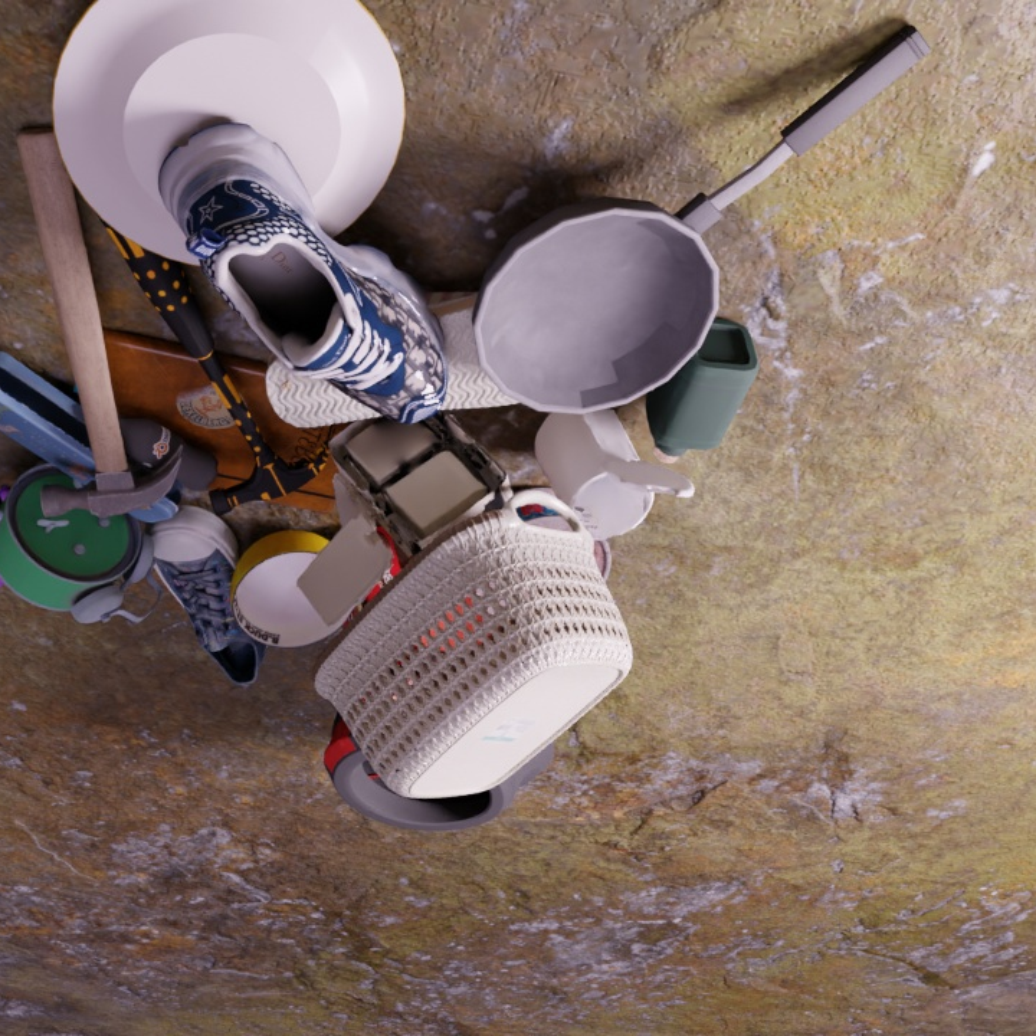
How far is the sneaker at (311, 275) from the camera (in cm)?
88.3
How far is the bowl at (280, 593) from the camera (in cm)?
124.3
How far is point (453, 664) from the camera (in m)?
0.97
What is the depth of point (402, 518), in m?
1.02
